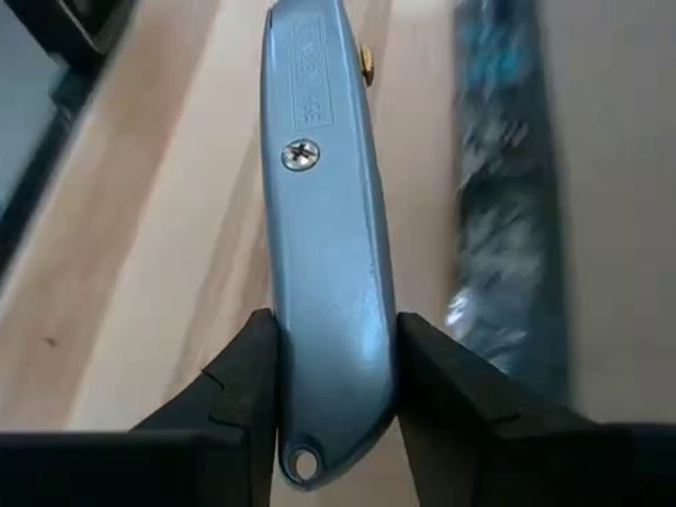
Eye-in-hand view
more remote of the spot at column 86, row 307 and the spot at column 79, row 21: The spot at column 79, row 21.
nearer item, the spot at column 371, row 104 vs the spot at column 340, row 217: The spot at column 340, row 217.
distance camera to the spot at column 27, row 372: 0.155 m.
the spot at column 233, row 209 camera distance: 0.177 m.
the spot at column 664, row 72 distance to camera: 0.183 m.
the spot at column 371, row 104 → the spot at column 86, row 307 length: 0.139 m.
